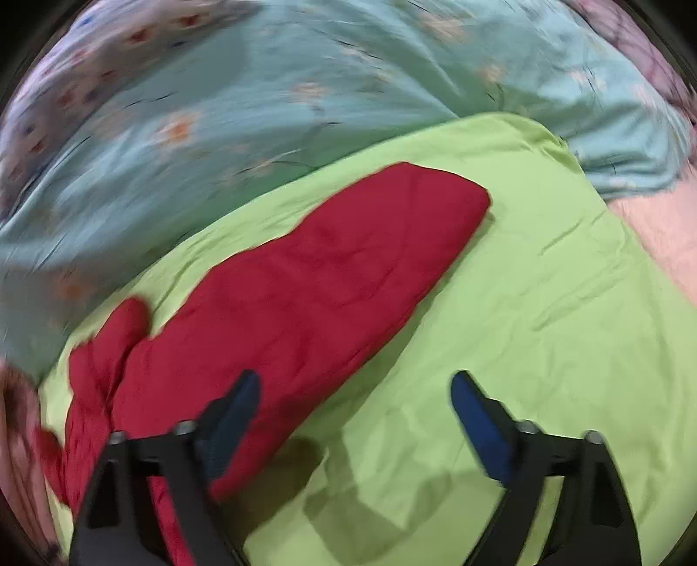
please estimate depth for the green sheet @ (545, 305)
A. 3.6 inches B. 2.0 inches C. 6.6 inches
-> C
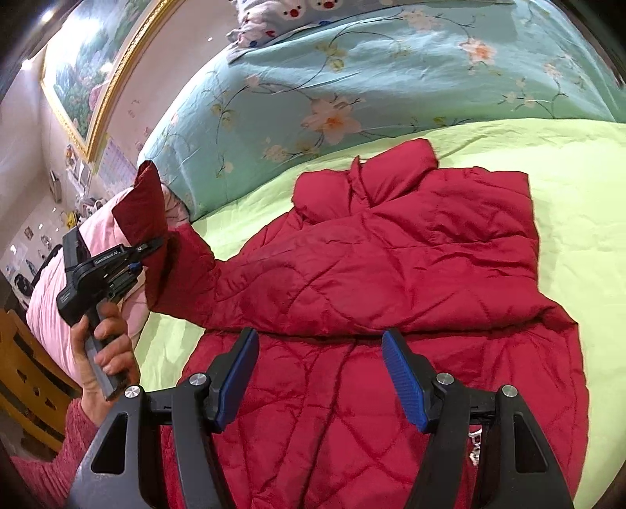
please estimate depth for the red quilted jacket @ (391, 266)
A. 19.6 inches B. 9.3 inches
-> B
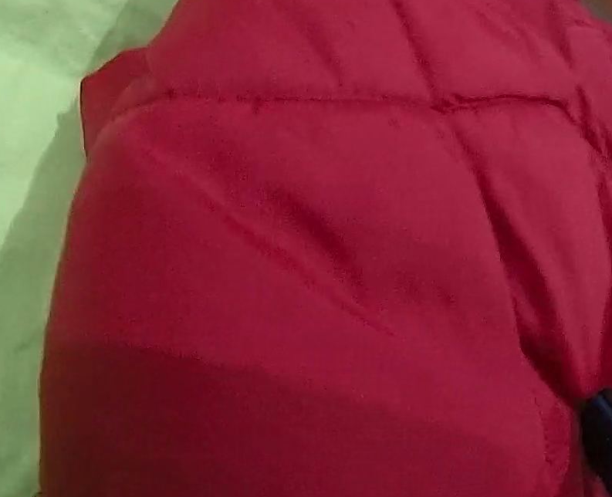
please estimate depth for the spot at (49, 216)
A. 4.2 inches B. 2.0 inches
-> A
